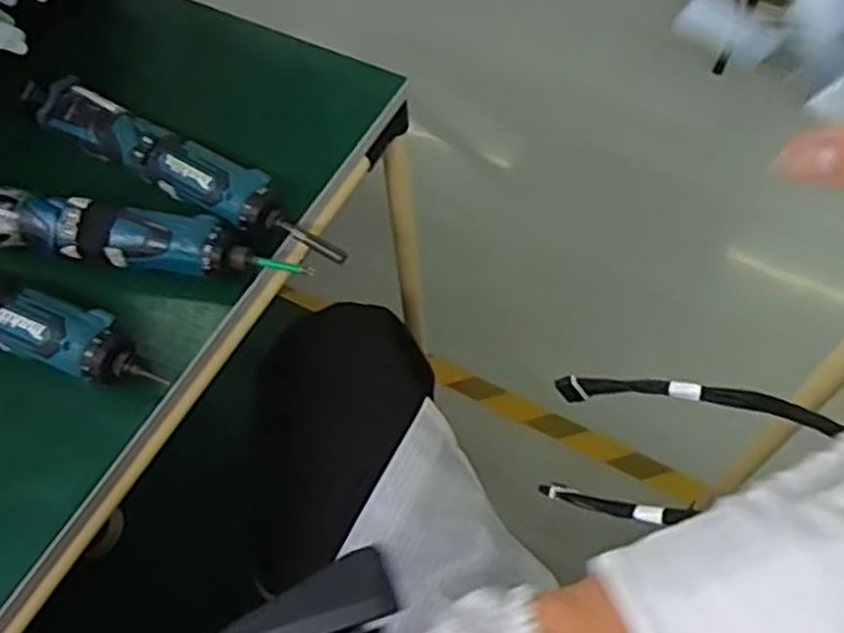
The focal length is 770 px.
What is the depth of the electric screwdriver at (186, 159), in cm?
60.1
